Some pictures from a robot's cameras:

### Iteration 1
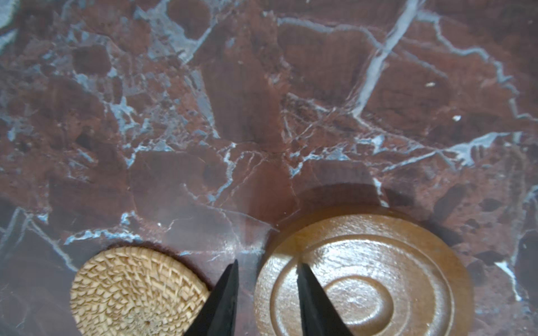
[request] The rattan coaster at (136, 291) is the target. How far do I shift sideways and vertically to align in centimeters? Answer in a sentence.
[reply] The sideways and vertical offset from the gripper's axis to the rattan coaster at (136, 291) is 8.2 cm to the left and 3.0 cm down.

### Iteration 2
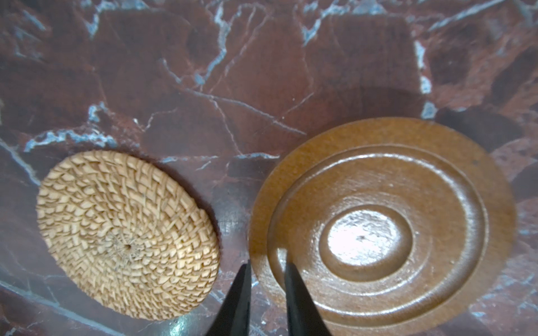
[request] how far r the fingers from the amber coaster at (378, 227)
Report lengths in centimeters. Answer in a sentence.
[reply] The Euclidean distance from the gripper fingertips to the amber coaster at (378, 227) is 5.8 cm.
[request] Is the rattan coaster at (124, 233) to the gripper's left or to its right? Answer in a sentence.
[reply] For alignment with the rattan coaster at (124, 233), the direction of travel is left.
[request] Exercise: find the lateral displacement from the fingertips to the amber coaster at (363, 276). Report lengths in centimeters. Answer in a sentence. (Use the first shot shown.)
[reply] The lateral move that lines the hand up with the amber coaster at (363, 276) is 4.9 cm to the right.
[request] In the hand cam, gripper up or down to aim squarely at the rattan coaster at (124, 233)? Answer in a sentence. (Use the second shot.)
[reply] To be aimed dead at the rattan coaster at (124, 233), I should move in my camera view up.
